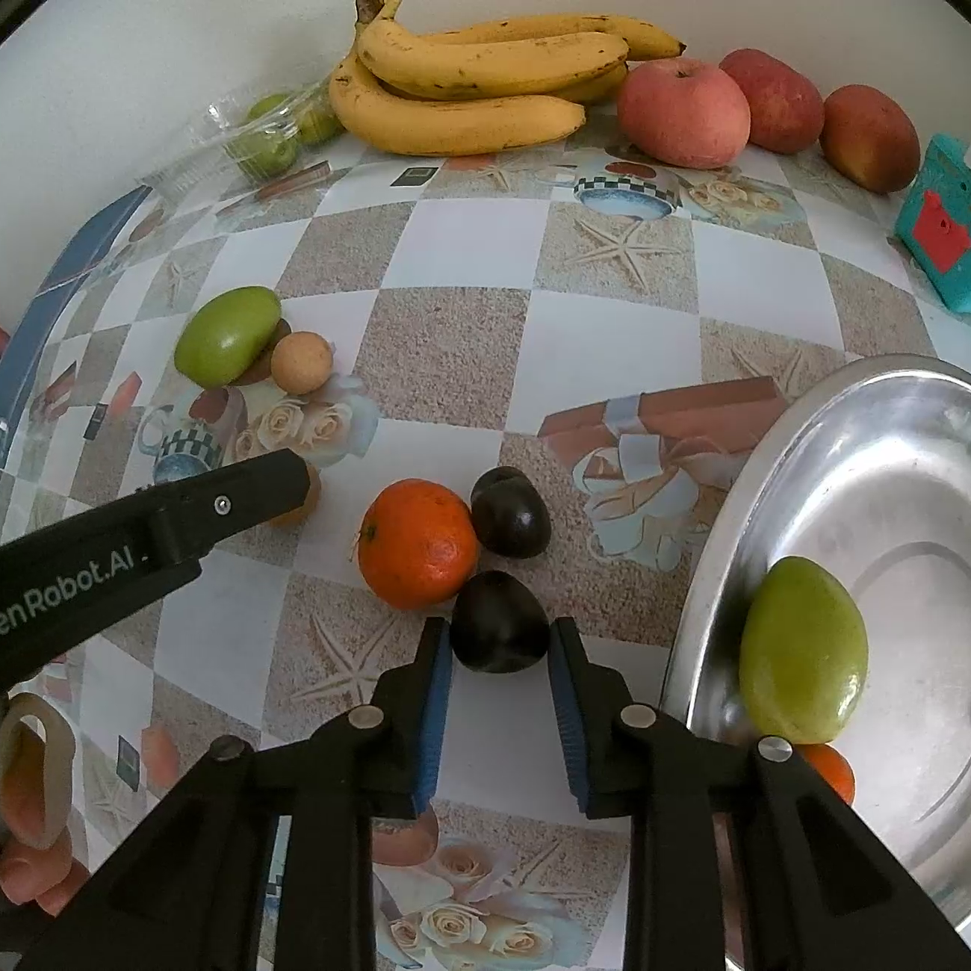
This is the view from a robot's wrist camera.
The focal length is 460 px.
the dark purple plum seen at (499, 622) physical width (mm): 26
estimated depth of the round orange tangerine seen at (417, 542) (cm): 12
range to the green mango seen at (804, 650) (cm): 9
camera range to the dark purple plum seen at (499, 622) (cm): 11
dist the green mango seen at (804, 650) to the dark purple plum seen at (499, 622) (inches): 3
